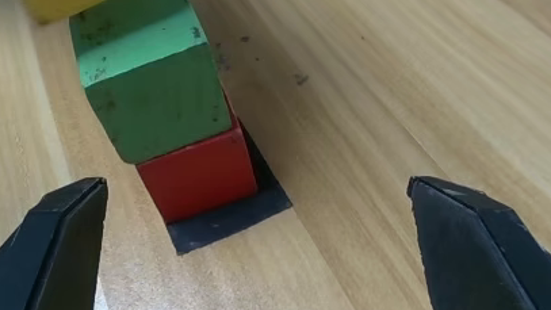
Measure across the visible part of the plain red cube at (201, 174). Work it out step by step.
True size ≈ 4.0 cm
Edge pixels: (153, 201), (247, 150)
Size in pixels = √((247 − 153)² + (201 − 150)²) = 107 px
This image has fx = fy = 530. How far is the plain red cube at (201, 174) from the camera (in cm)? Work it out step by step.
Depth = focal length × true size / size in pixels = 530 × 4.0 / 107 = 19.8 cm
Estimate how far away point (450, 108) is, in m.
0.219
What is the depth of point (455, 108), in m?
0.218
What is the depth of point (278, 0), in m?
0.287
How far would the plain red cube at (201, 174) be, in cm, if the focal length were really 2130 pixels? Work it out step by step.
Depth = focal length × true size / size in pixels = 2130 × 4.0 / 107 = 79.6 cm
